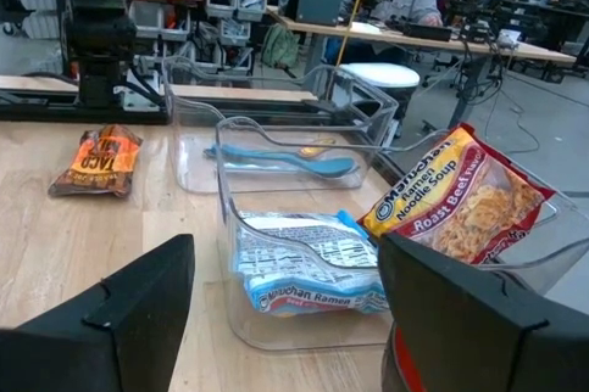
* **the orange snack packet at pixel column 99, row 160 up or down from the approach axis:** down
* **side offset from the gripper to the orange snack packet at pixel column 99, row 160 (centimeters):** left by 17.3
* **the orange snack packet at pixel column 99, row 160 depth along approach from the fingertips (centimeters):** 31.4
